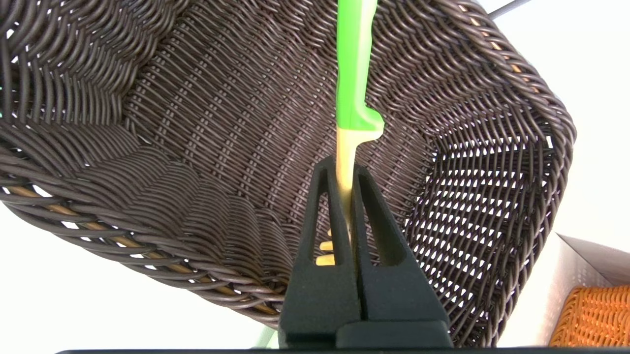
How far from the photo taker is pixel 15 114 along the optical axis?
0.121 meters

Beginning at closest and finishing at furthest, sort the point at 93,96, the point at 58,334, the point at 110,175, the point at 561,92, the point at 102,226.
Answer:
the point at 102,226
the point at 110,175
the point at 93,96
the point at 58,334
the point at 561,92

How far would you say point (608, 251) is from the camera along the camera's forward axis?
362mm

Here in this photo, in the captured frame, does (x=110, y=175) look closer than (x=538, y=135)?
Yes

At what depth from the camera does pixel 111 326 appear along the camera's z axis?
0.205 m

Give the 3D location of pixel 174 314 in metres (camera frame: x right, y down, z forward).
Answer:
(-0.097, 0.095, 0.220)

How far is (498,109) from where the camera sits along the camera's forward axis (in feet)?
0.737

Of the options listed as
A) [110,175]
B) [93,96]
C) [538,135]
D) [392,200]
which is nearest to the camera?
[110,175]

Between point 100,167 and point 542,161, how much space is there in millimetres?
264

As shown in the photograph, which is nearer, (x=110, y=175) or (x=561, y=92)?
(x=110, y=175)

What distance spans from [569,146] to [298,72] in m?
0.194

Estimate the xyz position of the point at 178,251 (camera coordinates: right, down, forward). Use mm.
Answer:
(-54, 29, 125)

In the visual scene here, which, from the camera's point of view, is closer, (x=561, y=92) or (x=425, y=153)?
(x=425, y=153)

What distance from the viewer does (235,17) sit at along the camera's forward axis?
0.726 feet

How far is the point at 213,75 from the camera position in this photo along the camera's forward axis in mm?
214

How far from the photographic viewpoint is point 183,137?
0.681ft

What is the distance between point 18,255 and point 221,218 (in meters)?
0.128

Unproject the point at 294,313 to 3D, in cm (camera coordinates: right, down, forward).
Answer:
(-0.5, 3.1, 7.2)

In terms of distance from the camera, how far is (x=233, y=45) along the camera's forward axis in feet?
0.724

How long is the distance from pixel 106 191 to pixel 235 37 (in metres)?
0.143

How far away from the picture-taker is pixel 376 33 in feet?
0.699

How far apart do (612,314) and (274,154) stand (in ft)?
1.254

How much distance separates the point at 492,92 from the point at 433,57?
4.8cm
